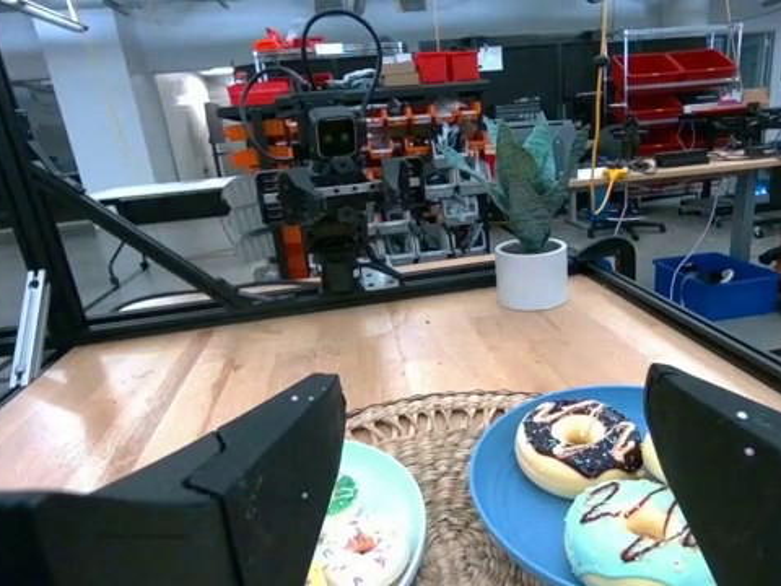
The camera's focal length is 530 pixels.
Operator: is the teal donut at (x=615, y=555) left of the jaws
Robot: No
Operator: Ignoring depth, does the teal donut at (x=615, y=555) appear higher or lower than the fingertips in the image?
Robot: Lower
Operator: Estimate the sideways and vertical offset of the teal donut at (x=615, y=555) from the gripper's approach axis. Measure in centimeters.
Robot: Right: 6.7 cm; down: 14.3 cm
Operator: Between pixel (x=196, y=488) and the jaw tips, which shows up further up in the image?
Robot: The jaw tips
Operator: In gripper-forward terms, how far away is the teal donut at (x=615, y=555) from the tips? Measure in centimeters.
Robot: 9.0 cm
